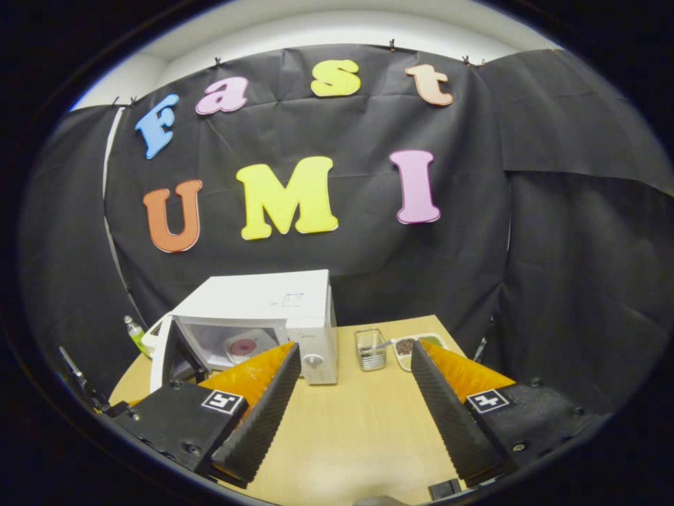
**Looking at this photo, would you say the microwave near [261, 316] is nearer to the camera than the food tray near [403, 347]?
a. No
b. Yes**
b

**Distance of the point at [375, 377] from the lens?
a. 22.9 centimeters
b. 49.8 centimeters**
b

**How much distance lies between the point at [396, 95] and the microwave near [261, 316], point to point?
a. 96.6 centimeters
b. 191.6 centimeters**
a

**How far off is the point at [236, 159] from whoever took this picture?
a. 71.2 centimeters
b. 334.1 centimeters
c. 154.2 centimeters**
a

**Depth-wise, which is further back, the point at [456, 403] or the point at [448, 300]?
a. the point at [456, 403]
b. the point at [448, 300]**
b

